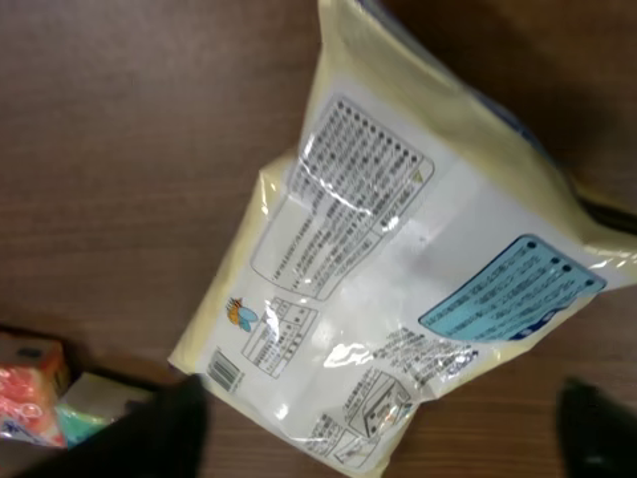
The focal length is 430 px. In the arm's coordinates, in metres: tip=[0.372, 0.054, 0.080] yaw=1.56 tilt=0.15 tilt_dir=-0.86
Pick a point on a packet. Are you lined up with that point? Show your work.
Packet: at (422, 247)
Going straight down, the gripper lands at: (400, 265)
Error right in the picture ≈ 0.007 m
Error up in the picture ≈ 0.009 m
Picture right, in the arm's axes = (cos(yaw), sin(yaw)) = (cos(1.56), sin(1.56)) = (0.011, 1.000)
Picture up, in the arm's axes = (-sin(yaw), cos(yaw)) = (-1.000, 0.011)
Move = error right · picture right + error up · picture up = 0.007 · (0.011, 1.000) + 0.009 · (-1.000, 0.011) = (-0.009, 0.007) m
New position = tip + move = (0.372, 0.054) + (-0.009, 0.007) = (0.363, 0.061) m
Length of the move = √((-0.009)² + 0.007²) = 0.011 m
Lined up (within 0.02 m)? 0.011 < 0.02, so yes
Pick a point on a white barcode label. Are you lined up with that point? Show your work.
White barcode label: at (222, 371)
Going straight down, the gripper lands at: (400, 265)
Error right in the picture ≈ -0.075 m
Error up in the picture ≈ -0.065 m
Picture right, in the arm's axes = (cos(yaw), sin(yaw)) = (cos(1.56), sin(1.56)) = (0.011, 1.000)
Picture up, in the arm's axes = (-sin(yaw), cos(yaw)) = (-1.000, 0.011)
Move = error right · picture right + error up · picture up = -0.075 · (0.011, 1.000) + (-0.065) · (-1.000, 0.011) = (0.064, -0.076) m
New position = tip + move = (0.372, 0.054) + (0.064, -0.076) = (0.436, -0.022) m
Length of the move = √(0.064² + (-0.076)²) = 0.099 m
Lined up (within 0.02 m)? 0.099 ≥ 0.02, so no
